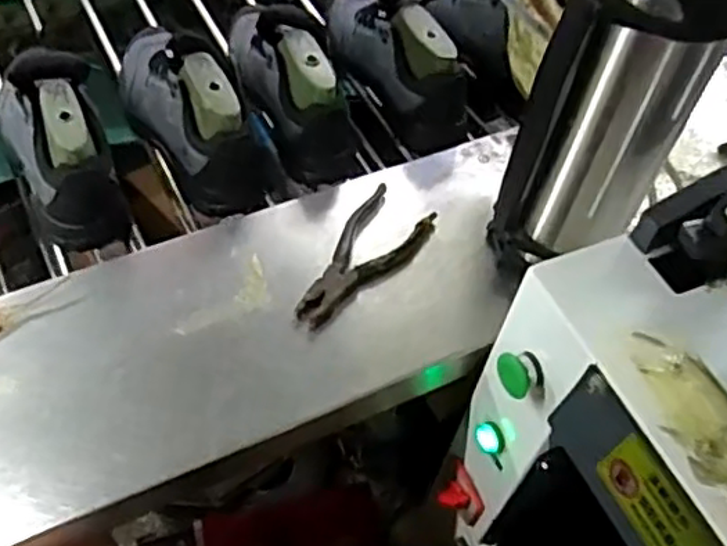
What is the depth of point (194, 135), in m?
0.861
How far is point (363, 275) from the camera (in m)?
0.787
